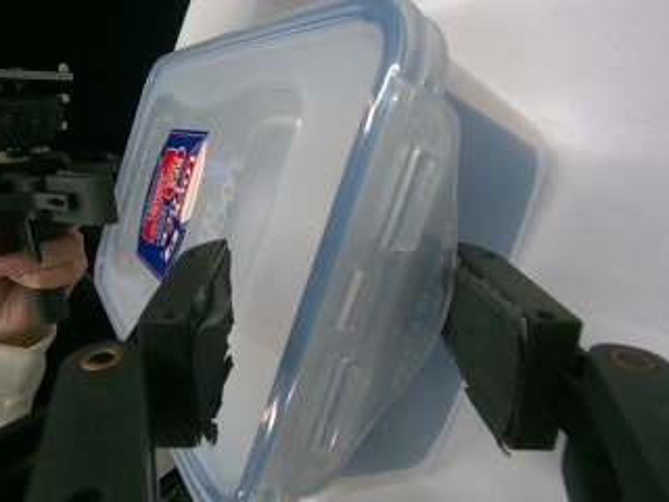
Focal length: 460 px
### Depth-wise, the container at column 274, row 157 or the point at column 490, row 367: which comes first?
The point at column 490, row 367

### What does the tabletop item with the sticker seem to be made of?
Translucent plastic

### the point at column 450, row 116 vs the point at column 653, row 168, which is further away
The point at column 653, row 168

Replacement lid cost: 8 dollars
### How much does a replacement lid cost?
A replacement lid costs 8 dollars.

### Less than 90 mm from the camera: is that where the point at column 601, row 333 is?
No

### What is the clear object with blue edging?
A lidded storage container

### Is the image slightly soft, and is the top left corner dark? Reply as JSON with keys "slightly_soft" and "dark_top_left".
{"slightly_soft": true, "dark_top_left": true}

